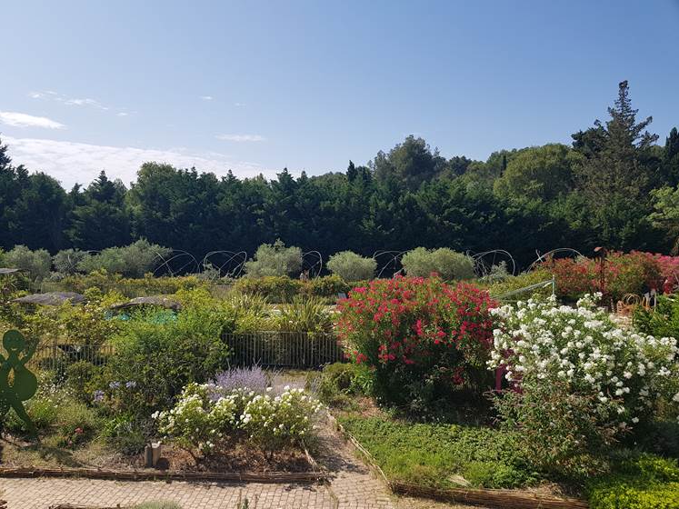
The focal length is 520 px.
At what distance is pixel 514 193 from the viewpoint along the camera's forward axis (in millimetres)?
35925

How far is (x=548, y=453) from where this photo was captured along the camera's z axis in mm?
4479

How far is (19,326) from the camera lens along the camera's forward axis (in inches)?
327

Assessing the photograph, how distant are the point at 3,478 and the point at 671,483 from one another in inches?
232

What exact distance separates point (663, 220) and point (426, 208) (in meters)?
11.4

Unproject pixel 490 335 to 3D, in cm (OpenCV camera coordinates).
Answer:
(183, 98, 627)

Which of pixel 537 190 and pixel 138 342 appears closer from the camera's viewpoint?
pixel 138 342

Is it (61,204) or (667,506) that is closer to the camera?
(667,506)

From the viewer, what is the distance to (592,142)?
34.1 m

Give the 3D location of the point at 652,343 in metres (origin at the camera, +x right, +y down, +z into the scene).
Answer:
(3.19, 0.90, 5.28)

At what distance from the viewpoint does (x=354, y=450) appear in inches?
219

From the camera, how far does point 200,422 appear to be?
17.3ft

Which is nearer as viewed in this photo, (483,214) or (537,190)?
(483,214)

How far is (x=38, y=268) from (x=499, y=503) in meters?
21.1

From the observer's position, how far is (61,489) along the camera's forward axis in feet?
15.5

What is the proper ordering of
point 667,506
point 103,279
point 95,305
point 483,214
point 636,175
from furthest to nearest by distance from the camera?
point 636,175 → point 483,214 → point 103,279 → point 95,305 → point 667,506

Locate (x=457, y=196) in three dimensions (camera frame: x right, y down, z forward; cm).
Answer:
(582, -284, 2553)

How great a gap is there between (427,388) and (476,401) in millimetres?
916

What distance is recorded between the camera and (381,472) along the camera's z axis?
16.0 feet

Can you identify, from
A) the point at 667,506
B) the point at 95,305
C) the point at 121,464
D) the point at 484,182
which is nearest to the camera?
the point at 667,506

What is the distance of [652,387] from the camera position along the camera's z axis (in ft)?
16.2

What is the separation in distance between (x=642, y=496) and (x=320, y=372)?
5.06 m

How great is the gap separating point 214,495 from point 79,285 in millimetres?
13385
